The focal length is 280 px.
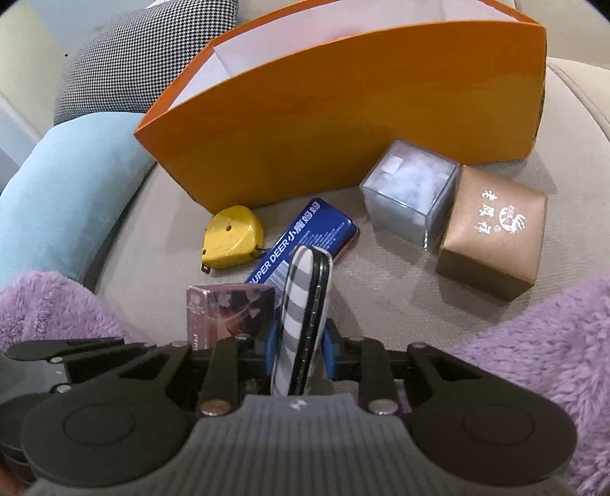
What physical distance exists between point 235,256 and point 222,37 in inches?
11.00

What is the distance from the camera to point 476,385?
0.057m

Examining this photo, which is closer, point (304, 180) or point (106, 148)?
point (304, 180)

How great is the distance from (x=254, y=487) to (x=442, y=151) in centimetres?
20.6

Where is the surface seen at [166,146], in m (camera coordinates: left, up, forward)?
(0.099, 0.081, 0.172)

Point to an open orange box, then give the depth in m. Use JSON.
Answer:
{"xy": [343, 122], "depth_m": 0.159}

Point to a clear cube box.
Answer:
[410, 191]

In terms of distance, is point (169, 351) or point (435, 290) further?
point (435, 290)

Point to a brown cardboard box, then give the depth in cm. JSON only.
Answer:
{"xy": [492, 240], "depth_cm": 11.8}

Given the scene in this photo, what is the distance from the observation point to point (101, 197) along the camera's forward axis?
0.307 m

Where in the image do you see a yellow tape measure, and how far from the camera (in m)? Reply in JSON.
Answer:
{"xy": [233, 237], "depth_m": 0.220}

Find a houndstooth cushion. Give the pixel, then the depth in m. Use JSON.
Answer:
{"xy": [145, 57], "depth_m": 0.334}

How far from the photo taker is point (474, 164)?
0.587ft

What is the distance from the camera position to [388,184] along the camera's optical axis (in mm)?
151

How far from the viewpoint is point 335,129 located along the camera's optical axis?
0.165 meters

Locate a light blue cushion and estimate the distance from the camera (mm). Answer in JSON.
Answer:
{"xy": [65, 191], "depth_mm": 276}

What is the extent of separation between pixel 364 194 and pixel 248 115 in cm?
8.5

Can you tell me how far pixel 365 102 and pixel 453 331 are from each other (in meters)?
0.141

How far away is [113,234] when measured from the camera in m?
0.346

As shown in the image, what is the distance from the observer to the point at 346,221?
18.9 cm

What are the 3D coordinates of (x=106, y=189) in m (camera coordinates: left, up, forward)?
(0.273, 0.098, 0.312)

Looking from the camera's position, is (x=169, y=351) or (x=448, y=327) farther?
(x=448, y=327)

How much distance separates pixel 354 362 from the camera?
0.095 m
